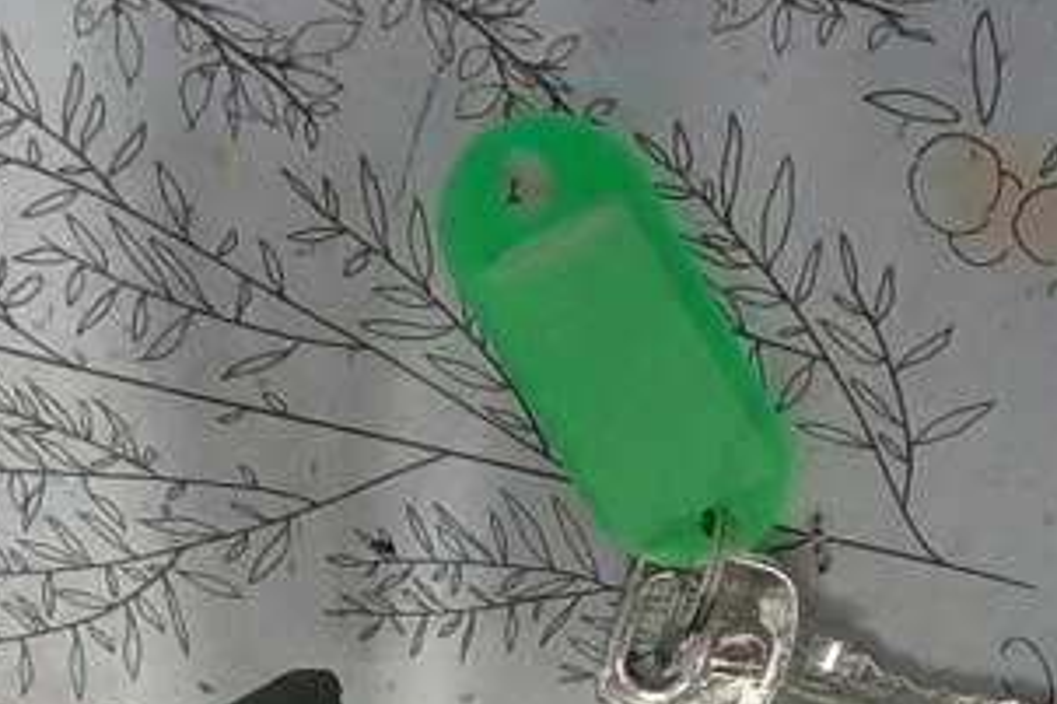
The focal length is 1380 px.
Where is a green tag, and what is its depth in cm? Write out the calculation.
Position in the image: (586, 295)
Edge pixels: (497, 126), (713, 527)
Span in the image = √((713 − 497)² + (527 − 126)²) = 455 px
Real span ≈ 4.5 cm
Distance = focal length × real span ÷ span in the image = 1380 × 4.5 ÷ 455 = 13.6 cm
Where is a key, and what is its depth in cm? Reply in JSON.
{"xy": [701, 684], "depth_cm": 15.4}
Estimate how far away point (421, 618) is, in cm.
15.3
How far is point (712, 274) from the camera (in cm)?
13.6
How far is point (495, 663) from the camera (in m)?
0.155
